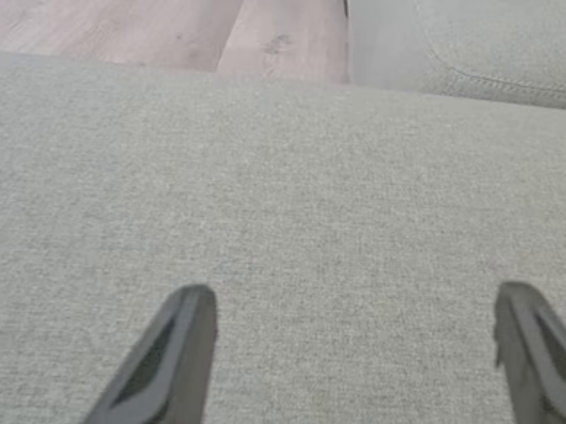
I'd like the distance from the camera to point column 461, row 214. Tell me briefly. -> About 32.3 cm from the camera.
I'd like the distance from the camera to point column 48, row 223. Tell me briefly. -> About 30.1 cm from the camera.
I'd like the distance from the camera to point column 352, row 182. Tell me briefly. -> About 34.2 cm from the camera.
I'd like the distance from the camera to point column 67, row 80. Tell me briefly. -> About 44.3 cm from the camera.
